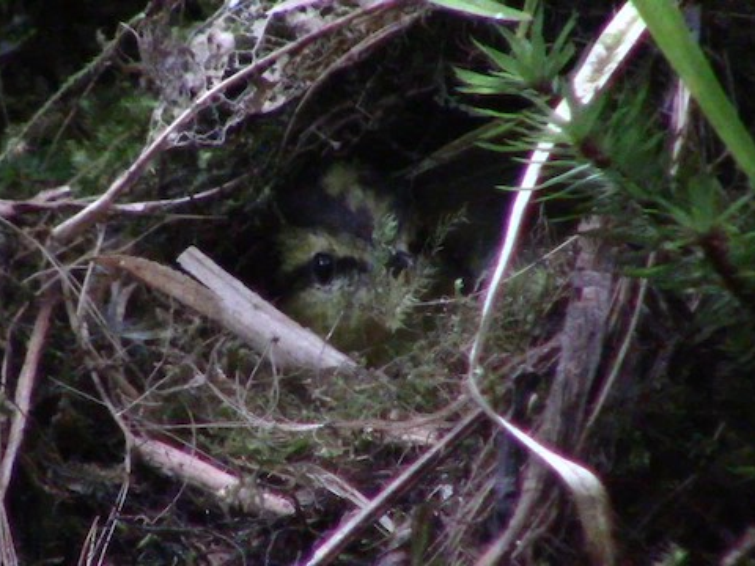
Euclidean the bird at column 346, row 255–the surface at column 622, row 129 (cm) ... 14.6
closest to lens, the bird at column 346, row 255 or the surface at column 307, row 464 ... surface at column 307, row 464
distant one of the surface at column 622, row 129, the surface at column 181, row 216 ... surface at column 181, row 216
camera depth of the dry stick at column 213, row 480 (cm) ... 30.9
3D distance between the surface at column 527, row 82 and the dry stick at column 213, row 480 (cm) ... 9.2
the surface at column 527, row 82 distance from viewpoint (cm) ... 25.5
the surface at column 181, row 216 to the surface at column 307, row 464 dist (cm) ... 6.6
